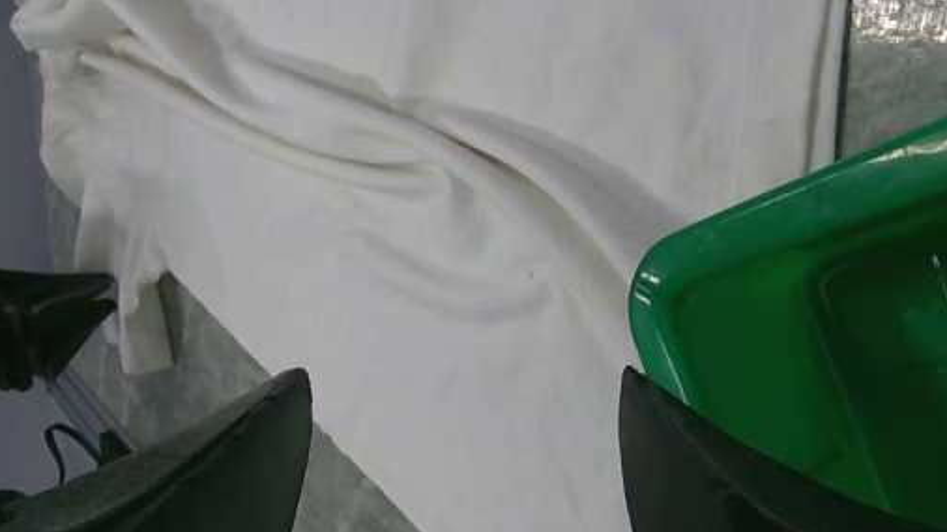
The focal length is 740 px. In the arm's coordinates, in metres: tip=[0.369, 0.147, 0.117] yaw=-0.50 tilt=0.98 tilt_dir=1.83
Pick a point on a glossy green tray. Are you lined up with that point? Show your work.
Glossy green tray: at (867, 321)
Where the gripper would land if lowered straight down: (718, 303)
Offset right in the image ≈ 0.041 m
Offset up in the image ≈ 0.003 m
Image right, in the arm's axes = (cos(yaw), sin(yaw)) = (cos(-0.50), sin(-0.50)) = (0.878, -0.479)
Image up, in the arm's axes = (-sin(yaw), cos(yaw)) = (0.479, 0.878)
Move = offset right × image right + offset up × image up = 0.041 × (0.878, -0.479) + 0.003 × (0.479, 0.878) = (0.037, -0.017) m
New position = tip + move = (0.369, 0.147) + (0.037, -0.017) = (0.406, 0.130) m
Length of the move = √(0.037² + (-0.017)²) = 0.041 m
Lined up (within 0.02 m)? 0.041 ≥ 0.02, so no
